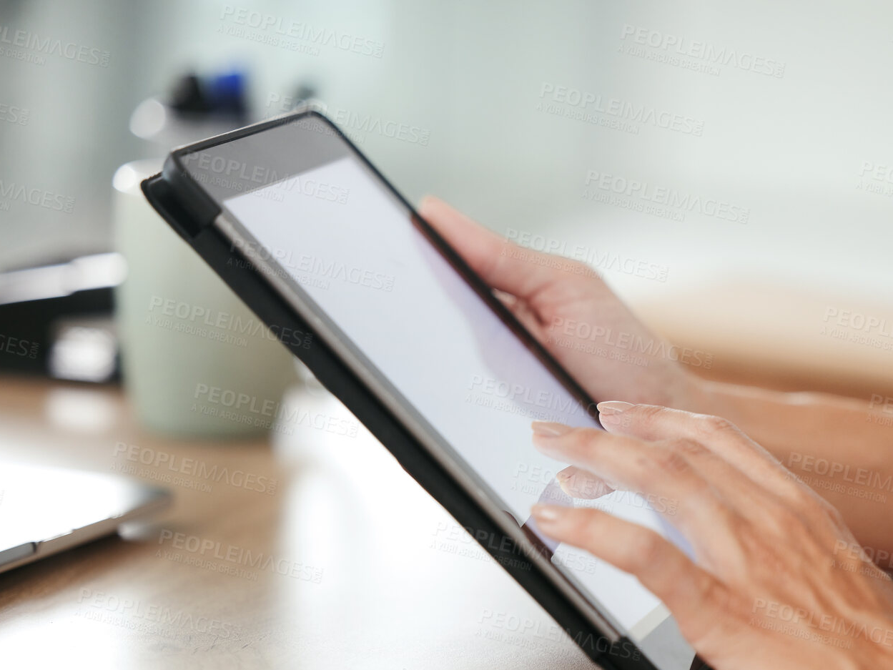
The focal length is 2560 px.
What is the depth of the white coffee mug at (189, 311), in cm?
116.0
